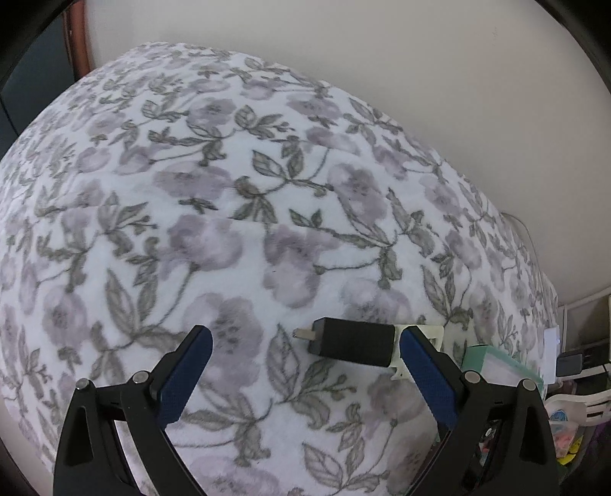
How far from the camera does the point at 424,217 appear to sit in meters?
0.246

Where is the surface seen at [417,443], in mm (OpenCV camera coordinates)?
(111, 178, 158)

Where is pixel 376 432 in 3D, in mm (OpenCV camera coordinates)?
(62, 147, 158)

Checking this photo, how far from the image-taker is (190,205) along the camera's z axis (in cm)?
18.4

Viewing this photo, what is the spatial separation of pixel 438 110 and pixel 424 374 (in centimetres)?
38.4

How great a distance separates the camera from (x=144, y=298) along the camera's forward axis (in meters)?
0.154

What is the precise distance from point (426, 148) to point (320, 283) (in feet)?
0.939

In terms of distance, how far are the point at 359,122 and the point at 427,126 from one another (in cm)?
13.4

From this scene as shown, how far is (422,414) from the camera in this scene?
0.557 ft

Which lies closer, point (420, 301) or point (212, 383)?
point (212, 383)

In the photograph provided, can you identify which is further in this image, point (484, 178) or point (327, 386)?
point (484, 178)

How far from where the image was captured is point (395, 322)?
0.640 ft

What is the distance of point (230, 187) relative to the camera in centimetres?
19.7

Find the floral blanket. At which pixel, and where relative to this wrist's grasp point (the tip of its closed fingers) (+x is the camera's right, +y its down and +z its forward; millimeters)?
(229, 191), offset (-67, -98, 66)

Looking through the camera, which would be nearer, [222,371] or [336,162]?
[222,371]

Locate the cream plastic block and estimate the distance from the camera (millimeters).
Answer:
[435, 330], 169 millimeters

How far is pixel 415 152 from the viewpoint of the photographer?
0.288 metres

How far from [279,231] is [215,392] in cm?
13.9

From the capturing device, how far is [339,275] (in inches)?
7.76

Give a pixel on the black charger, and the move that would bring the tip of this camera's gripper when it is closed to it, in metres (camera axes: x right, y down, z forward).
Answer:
(353, 342), offset (0.032, 0.017, 0.013)
